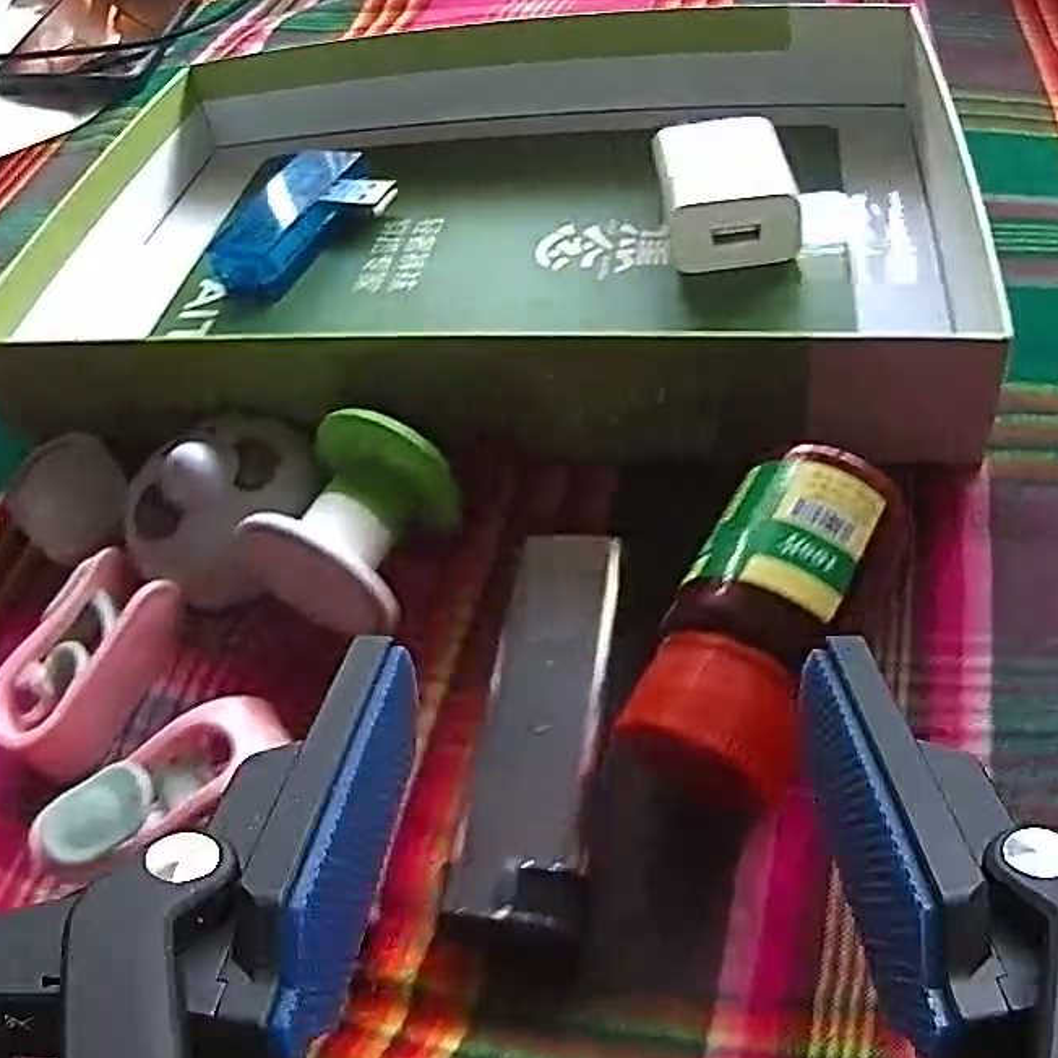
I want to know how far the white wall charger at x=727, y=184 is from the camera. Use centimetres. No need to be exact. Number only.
23
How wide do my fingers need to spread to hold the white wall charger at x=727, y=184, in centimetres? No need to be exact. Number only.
3
